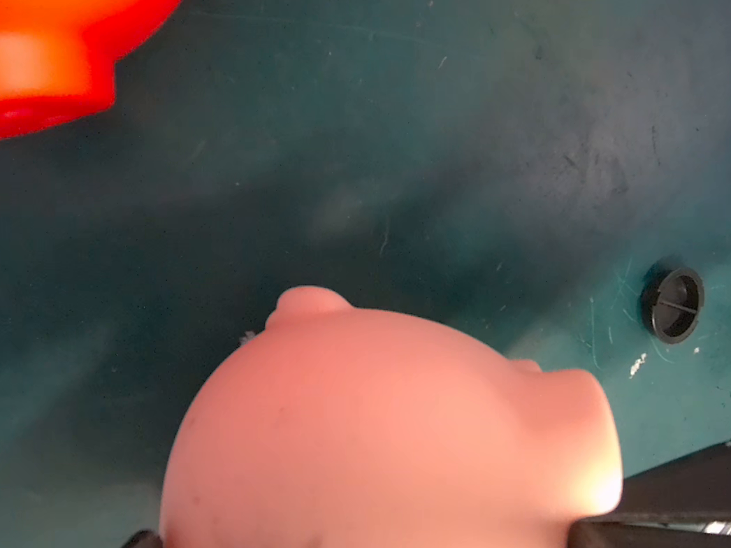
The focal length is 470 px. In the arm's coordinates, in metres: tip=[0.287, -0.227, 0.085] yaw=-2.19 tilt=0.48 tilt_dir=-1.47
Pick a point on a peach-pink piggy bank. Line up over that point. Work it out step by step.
Peach-pink piggy bank: pixel (389, 467)
Going straight down, the gripper lands at: (362, 513)
Error right in the picture ≈ 0.002 m
Error up in the picture ≈ 0.015 m
Picture right, in the arm's axes = (cos(yaw), sin(yaw)) = (cos(-2.19), sin(-2.19)) = (-0.580, -0.814)
Picture up, in the arm's axes = (-sin(yaw), cos(yaw)) = (0.814, -0.580)
Move = error right × picture right + error up × picture up = 0.002 × (-0.580, -0.814) + 0.015 × (0.814, -0.580) = (0.011, -0.010) m
Target = tip + move = (0.287, -0.227) + (0.011, -0.010) = (0.298, -0.237) m
Distance to move = √(0.011² + (-0.010)²) = 0.015 m
Already lined up (within 0.02 m)? 0.015 < 0.02, so yes
